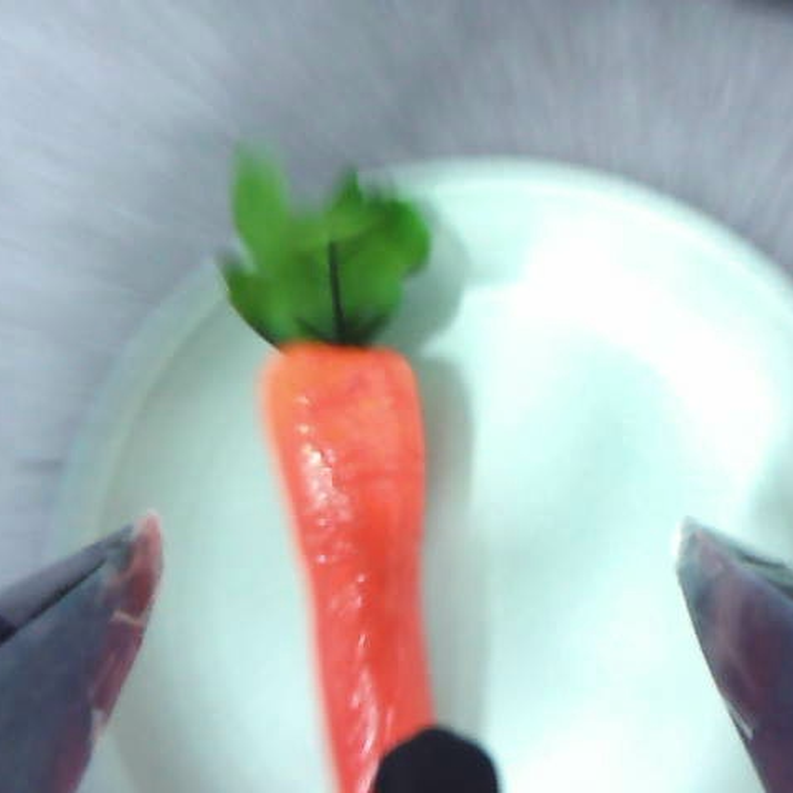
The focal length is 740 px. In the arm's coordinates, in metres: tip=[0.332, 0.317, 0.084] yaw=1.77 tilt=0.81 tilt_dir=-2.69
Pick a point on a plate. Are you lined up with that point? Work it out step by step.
Plate: at (626, 375)
Where the gripper would land if lowered straight down: (480, 589)
Gap right in the image ≈ 0.041 m
Gap up in the image ≈ 0.053 m
Image right, in the arm's axes = (cos(yaw), sin(yaw)) = (cos(1.77), sin(1.77)) = (-0.198, 0.980)
Image up, in the arm's axes = (-sin(yaw), cos(yaw)) = (-0.980, -0.198)
Move = gap right × image right + gap up × image up = 0.041 × (-0.198, 0.980) + 0.053 × (-0.980, -0.198) = (-0.060, 0.030) m
Goal = tip + move = (0.332, 0.317) + (-0.060, 0.030) = (0.272, 0.347) m
Distance to move = √((-0.060)² + 0.030²) = 0.067 m
Lined up (within 0.02 m)? 0.067 ≥ 0.02, so no
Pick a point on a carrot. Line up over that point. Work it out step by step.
Carrot: at (314, 281)
Where the gripper would land if lowered straight down: (480, 589)
Gap right in the image ≈ -0.027 m
Gap up in the image ≈ 0.062 m
Image right, in the arm's axes = (cos(yaw), sin(yaw)) = (cos(1.77), sin(1.77)) = (-0.198, 0.980)
Image up, in the arm's axes = (-sin(yaw), cos(yaw)) = (-0.980, -0.198)
Move = gap right × image right + gap up × image up = -0.027 × (-0.198, 0.980) + 0.062 × (-0.980, -0.198) = (-0.055, -0.039) m
Goal = tip + move = (0.332, 0.317) + (-0.055, -0.039) = (0.277, 0.278) m
Distance to move = √((-0.055)² + (-0.039)²) = 0.067 m
Already lined up (within 0.02 m)? 0.067 ≥ 0.02, so no
